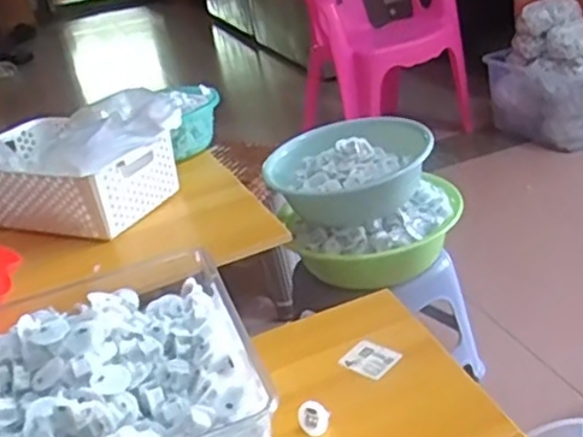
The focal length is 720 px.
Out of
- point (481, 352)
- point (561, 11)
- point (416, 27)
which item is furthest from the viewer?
point (416, 27)

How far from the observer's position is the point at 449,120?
2.36 meters

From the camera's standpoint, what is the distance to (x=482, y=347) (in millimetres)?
1453

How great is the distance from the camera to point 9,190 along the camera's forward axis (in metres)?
1.10

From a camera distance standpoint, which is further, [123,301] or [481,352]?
[481,352]

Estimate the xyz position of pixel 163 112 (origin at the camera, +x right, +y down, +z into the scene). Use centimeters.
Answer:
(-19.1, -16.1, 112.4)

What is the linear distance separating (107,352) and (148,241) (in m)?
0.42

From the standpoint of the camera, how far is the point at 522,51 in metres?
2.12

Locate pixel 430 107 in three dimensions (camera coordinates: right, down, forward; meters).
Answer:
(0.469, -0.374, 2.396)

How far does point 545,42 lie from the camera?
205.5 cm

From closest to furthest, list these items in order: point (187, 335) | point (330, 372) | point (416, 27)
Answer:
point (187, 335)
point (330, 372)
point (416, 27)

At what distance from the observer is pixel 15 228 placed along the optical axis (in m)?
1.15

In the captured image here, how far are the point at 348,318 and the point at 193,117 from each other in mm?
540

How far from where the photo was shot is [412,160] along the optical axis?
1236 millimetres

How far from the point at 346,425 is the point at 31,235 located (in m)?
0.62

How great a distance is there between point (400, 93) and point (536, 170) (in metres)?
0.59

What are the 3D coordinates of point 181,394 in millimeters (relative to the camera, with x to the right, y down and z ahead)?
(-94, 154, 655)

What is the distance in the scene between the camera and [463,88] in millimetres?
2277

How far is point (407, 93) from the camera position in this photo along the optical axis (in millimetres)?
2429

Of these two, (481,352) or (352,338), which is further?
(481,352)

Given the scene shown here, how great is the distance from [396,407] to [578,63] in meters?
1.55

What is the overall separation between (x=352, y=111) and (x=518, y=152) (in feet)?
1.67
